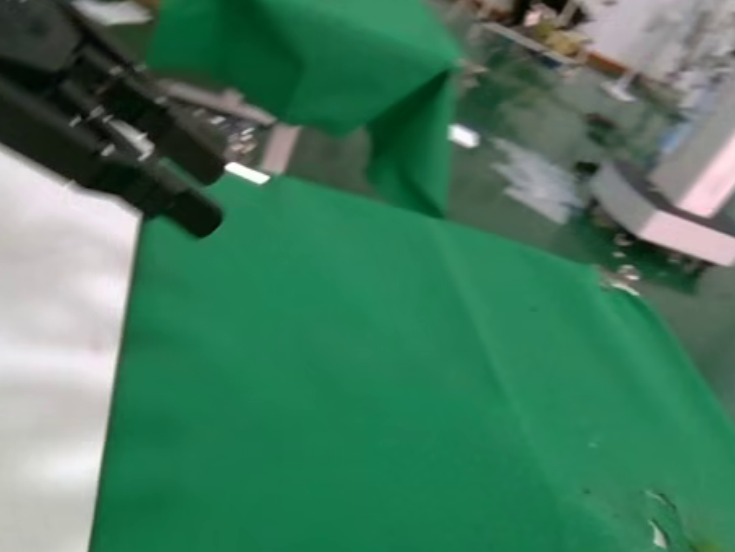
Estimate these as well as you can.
Seen from the camera, the spot at <330, 94> lies at a depth of 1.30 m.
Seen from the camera, the spot at <250, 83> lies at a depth of 1.26 m.
Seen from the camera, the spot at <8, 99> lies at a depth of 0.25 m.
Seen from the camera, the spot at <651, 184> lies at a depth of 2.70 m.
Seen from the camera, the spot at <458, 299> lies at a depth of 0.60 m.
Seen from the camera, the spot at <726, 327> lies at a depth of 2.59 m.
Measured point to point, the spot at <726, 327> and the spot at <250, 83> are 2.24 m apart.
The z-distance from the camera to the spot at <670, 81> is 4.56 m.
